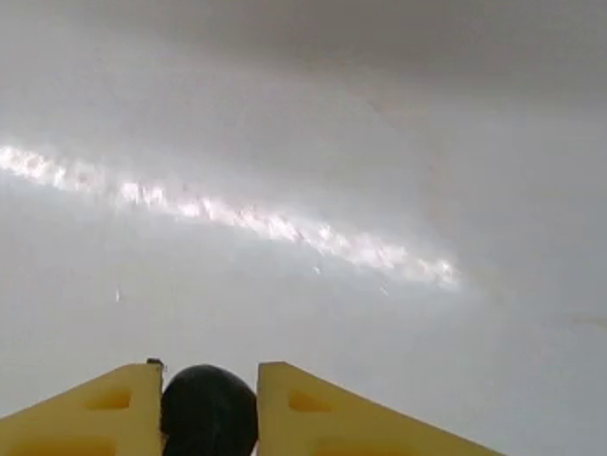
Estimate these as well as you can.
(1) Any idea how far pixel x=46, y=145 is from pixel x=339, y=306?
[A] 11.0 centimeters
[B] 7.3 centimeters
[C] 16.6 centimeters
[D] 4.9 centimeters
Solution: B
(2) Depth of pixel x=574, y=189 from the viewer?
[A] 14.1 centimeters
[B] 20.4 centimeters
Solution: A
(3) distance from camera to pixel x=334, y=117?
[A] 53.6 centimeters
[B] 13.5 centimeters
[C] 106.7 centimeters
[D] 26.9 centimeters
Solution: B
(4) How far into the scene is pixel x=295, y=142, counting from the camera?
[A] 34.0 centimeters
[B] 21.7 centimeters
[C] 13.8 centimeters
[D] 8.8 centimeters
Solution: C
